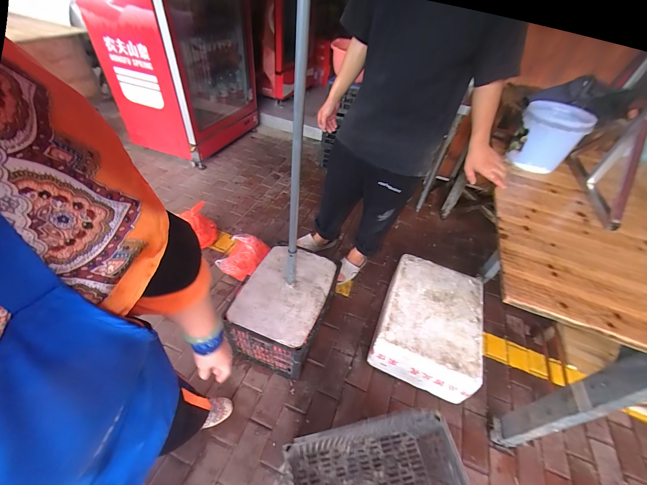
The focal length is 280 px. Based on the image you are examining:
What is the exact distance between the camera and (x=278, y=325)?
3.588ft

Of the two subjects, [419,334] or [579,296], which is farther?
[419,334]

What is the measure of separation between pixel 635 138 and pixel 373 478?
132.6 centimetres

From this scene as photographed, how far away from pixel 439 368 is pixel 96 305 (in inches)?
46.46

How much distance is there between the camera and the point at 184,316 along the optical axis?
18.70 inches

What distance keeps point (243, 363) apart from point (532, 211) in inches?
48.17

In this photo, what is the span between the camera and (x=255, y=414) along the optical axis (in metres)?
1.14

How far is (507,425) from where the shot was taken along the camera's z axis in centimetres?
102.3

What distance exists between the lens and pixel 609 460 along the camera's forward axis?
44.57 inches

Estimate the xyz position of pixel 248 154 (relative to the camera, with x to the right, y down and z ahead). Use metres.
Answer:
(-0.690, -0.805, 2.546)

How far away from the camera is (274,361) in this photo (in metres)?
1.19

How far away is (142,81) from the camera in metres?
1.96

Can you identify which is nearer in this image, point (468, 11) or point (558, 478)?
point (468, 11)

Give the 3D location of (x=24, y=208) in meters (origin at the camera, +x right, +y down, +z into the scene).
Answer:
(-0.147, -0.017, 0.137)

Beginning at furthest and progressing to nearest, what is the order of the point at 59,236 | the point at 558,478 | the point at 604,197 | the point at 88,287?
the point at 558,478
the point at 604,197
the point at 88,287
the point at 59,236

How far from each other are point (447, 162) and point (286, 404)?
6.921 feet

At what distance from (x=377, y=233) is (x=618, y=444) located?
1337mm

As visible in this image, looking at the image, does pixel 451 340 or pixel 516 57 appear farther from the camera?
pixel 451 340

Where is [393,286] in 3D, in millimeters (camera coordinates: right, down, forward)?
(332, 208, 1315)

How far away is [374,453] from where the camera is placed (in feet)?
3.29

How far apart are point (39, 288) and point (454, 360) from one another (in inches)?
48.72

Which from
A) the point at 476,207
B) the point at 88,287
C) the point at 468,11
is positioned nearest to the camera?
the point at 88,287

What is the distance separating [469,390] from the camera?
1097 millimetres
